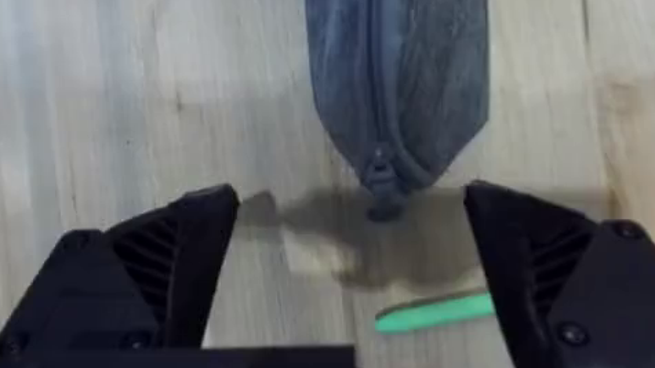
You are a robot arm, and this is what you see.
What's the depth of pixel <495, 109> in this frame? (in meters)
approximately 0.247 meters

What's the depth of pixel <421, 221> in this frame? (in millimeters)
approximately 255 millimeters

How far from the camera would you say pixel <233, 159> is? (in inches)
approximately 10.4 inches

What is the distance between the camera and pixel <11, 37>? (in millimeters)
approximately 275 millimeters

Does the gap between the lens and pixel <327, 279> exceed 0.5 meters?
nope

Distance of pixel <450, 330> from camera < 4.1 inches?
nope

